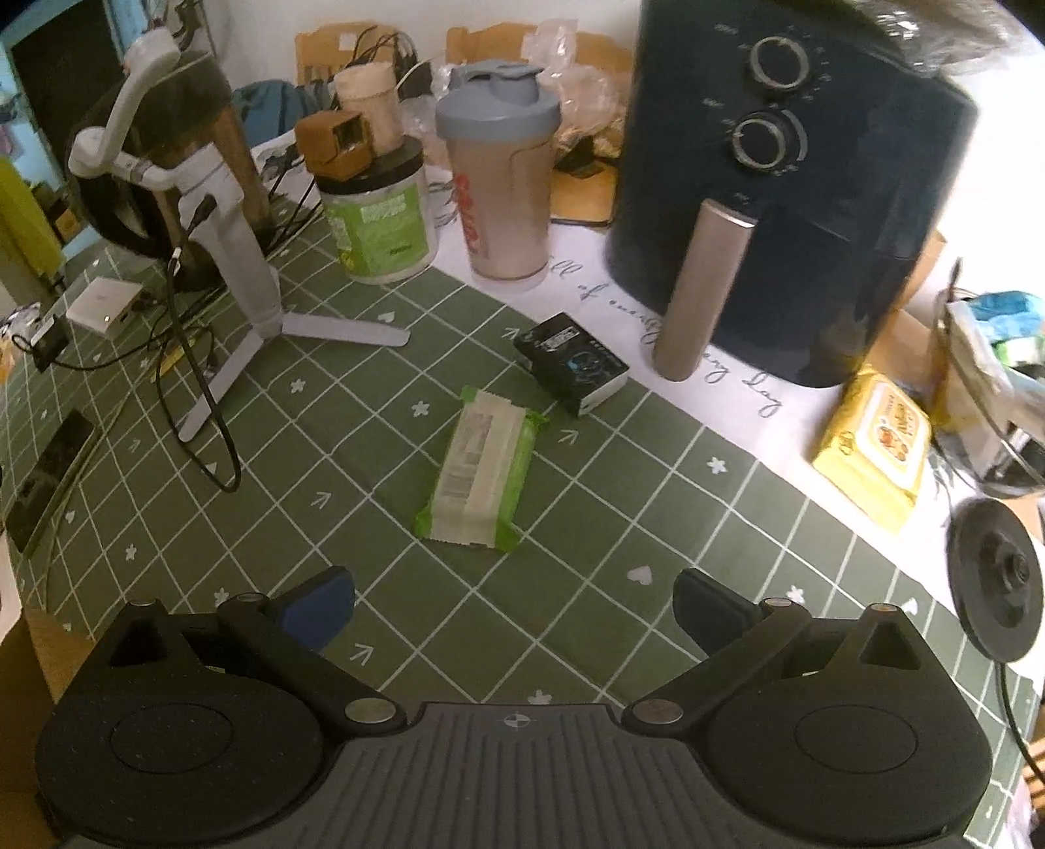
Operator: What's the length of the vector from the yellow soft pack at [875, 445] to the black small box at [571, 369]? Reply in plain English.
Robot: Around 23.4 cm, point to point.
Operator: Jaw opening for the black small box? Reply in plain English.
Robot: 5.4 cm, roughly.
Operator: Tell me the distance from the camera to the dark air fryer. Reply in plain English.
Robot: Somewhere near 23.5 cm.
